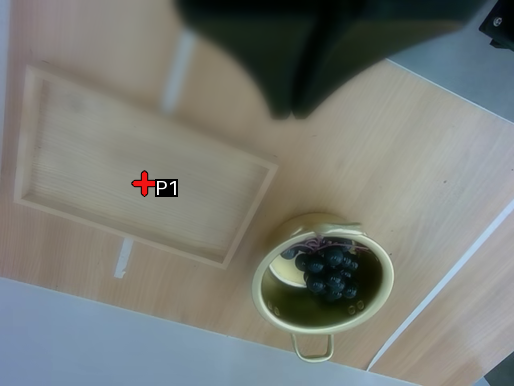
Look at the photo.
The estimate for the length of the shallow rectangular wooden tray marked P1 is 0.26 m.
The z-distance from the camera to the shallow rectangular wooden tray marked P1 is 0.36 m.
